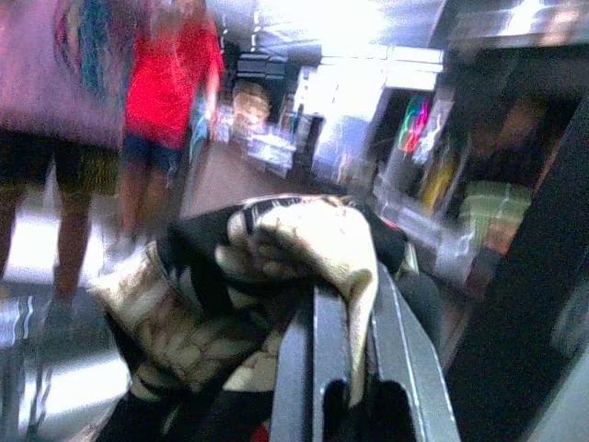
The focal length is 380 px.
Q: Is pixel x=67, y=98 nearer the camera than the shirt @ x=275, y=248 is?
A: no
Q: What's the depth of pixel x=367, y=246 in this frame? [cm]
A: approx. 8.9 centimeters
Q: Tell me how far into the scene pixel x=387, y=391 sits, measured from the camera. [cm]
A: approx. 6.7 centimeters
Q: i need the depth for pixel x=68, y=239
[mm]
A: approx. 1134 millimeters
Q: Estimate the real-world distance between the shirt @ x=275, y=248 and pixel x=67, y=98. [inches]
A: approx. 43.4 inches
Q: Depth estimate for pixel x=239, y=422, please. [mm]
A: approx. 90 millimeters
